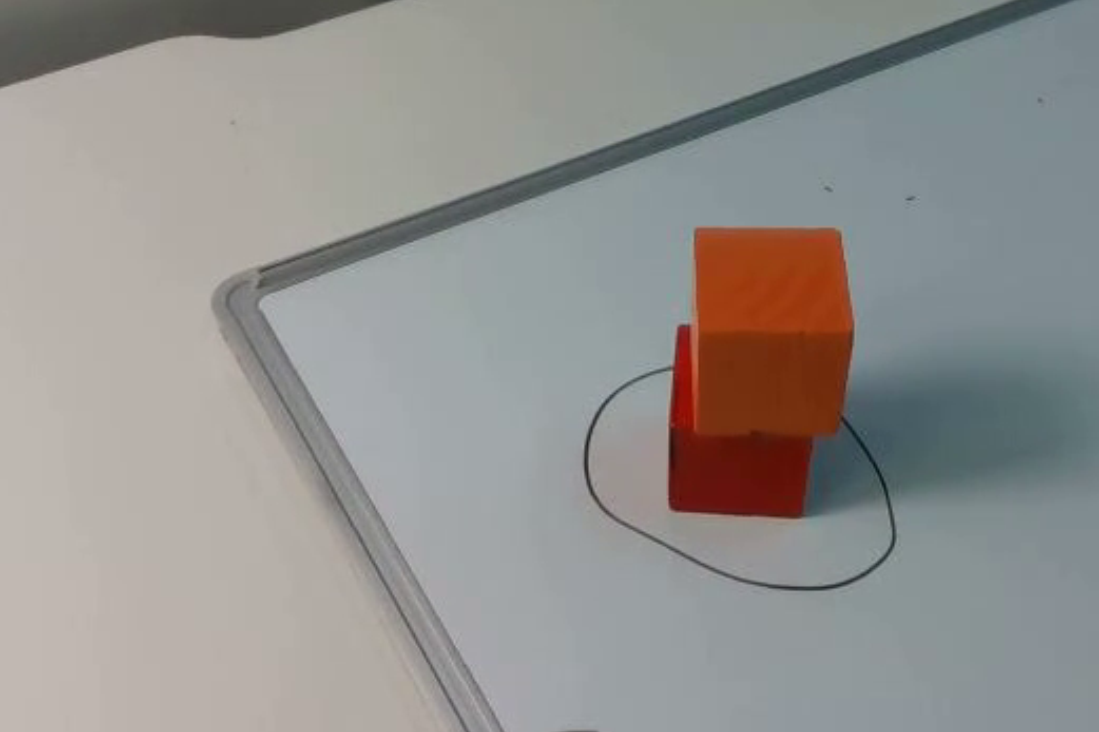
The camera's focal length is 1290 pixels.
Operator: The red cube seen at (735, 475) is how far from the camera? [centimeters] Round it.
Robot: Approximately 46 cm.
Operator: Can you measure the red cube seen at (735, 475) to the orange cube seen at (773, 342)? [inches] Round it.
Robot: Approximately 3 in.
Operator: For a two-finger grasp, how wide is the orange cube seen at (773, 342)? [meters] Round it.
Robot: Approximately 0.05 m.
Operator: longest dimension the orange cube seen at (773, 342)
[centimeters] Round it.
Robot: Approximately 7 cm.
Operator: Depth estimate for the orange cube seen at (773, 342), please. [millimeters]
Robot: Approximately 401 mm.
